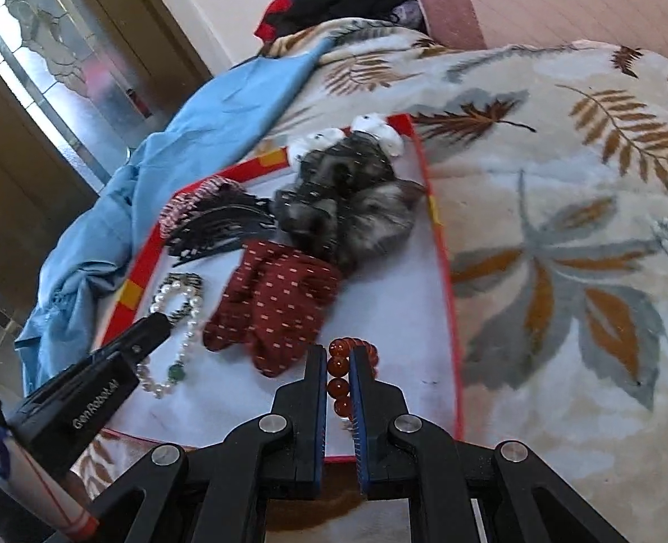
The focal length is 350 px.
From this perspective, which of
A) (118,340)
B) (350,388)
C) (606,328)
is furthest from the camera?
(118,340)

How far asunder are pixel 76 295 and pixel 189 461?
0.36 meters

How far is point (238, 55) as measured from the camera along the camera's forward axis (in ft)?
3.44

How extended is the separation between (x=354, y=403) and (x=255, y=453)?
35 millimetres

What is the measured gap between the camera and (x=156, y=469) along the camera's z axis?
6.0 centimetres

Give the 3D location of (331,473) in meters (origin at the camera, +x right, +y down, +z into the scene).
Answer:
(-0.001, 0.096, 0.144)

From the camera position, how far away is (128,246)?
0.35 m

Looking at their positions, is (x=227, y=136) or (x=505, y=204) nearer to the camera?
(x=505, y=204)

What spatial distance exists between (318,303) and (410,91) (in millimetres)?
310

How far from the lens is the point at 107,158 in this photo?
86.1 cm

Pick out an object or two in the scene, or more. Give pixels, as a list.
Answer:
- red bead bracelet (345, 355)

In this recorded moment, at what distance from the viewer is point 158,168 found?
45.2 centimetres

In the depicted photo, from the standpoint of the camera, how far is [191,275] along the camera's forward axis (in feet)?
0.87

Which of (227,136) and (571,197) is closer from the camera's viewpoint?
(571,197)

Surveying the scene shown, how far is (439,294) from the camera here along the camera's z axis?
0.591 feet

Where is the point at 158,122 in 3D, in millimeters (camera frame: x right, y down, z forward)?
(-590, -499, 973)

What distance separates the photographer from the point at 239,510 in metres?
0.05

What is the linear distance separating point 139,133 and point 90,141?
0.579ft
